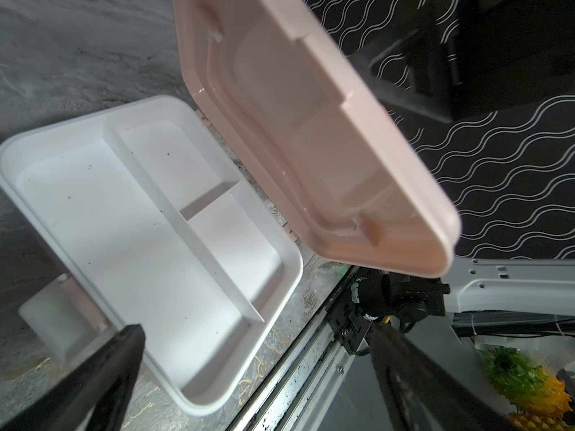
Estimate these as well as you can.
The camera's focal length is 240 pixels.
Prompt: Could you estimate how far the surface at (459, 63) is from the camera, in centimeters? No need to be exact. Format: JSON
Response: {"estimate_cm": 16}

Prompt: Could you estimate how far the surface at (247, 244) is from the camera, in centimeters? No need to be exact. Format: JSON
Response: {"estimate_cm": 24}

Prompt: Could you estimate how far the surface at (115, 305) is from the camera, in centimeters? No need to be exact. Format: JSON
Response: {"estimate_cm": 16}

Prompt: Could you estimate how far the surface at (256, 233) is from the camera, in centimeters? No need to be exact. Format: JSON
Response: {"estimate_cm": 25}

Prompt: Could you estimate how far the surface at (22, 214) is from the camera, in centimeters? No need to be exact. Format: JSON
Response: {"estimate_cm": 13}

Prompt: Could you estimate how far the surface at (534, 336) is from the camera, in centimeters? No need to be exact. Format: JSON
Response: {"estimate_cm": 58}

